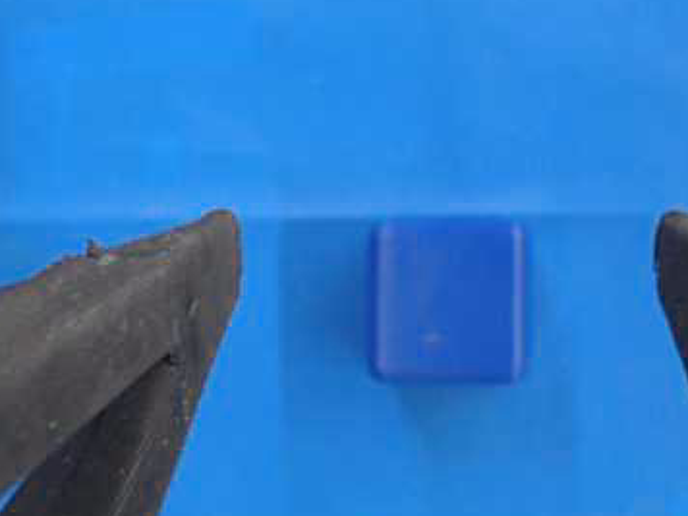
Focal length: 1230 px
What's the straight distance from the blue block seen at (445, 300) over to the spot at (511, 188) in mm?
56 mm.
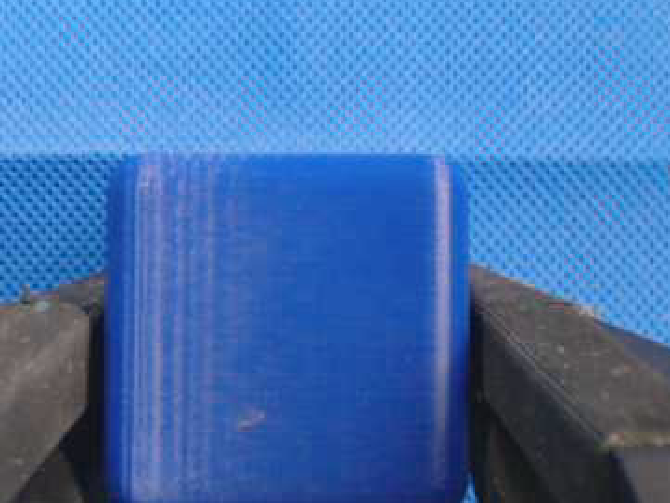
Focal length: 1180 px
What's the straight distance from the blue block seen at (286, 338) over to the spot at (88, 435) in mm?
30 mm.
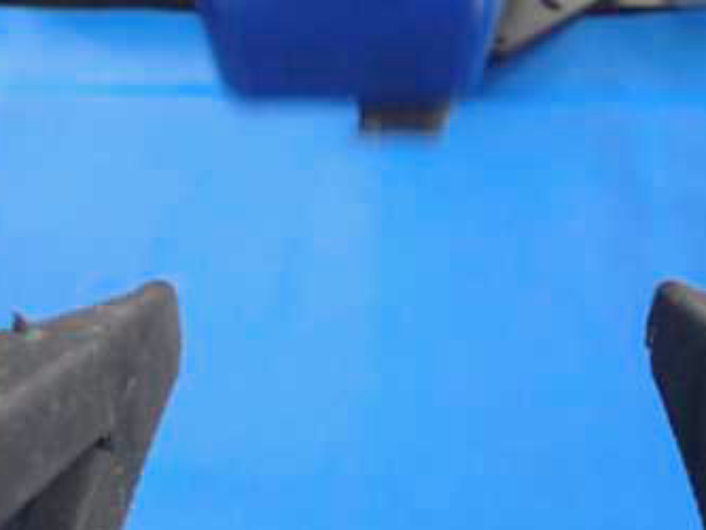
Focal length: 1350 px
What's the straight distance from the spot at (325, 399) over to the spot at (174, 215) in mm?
118 mm.
